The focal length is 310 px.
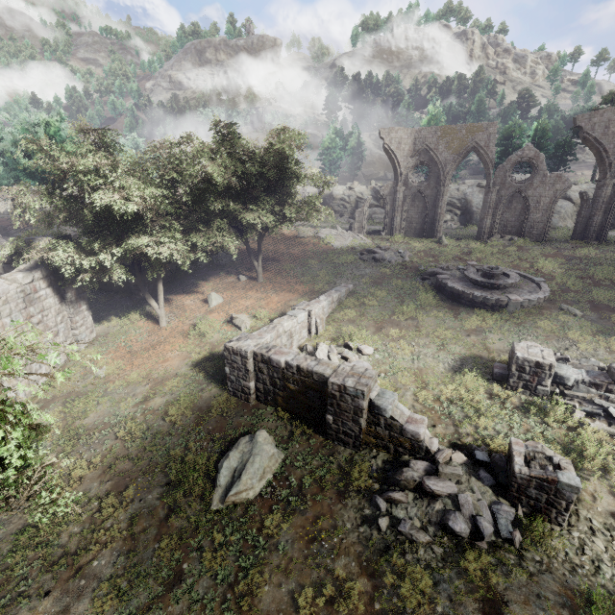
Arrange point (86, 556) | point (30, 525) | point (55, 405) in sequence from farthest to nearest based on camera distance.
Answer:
1. point (55, 405)
2. point (30, 525)
3. point (86, 556)

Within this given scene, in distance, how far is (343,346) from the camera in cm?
1496

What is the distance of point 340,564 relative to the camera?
754 centimetres

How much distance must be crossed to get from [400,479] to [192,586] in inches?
230

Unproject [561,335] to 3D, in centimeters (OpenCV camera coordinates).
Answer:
(1232, 137, 1491)

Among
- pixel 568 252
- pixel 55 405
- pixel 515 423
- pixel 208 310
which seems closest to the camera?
pixel 515 423

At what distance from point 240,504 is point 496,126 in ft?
105

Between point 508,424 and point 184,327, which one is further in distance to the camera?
point 184,327

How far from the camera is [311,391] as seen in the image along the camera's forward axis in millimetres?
10984

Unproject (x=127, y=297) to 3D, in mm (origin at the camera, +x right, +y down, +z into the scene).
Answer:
(-12405, -695, 21172)

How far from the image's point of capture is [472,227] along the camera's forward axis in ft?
123

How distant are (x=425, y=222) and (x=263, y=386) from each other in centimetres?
2512

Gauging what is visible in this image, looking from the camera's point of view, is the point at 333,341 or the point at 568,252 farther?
the point at 568,252

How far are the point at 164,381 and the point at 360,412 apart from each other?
30.1ft

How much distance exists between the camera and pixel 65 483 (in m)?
9.52

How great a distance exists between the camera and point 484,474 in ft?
28.4

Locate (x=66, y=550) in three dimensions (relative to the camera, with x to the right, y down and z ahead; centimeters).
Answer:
(-633, 638, 809)

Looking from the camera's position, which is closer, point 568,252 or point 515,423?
point 515,423

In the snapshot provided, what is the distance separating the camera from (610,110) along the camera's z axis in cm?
2278

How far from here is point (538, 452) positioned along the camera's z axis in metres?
8.52

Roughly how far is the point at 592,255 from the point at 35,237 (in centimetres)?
3452

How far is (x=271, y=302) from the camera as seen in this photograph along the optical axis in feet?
65.4

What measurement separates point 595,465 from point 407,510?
6.11 metres
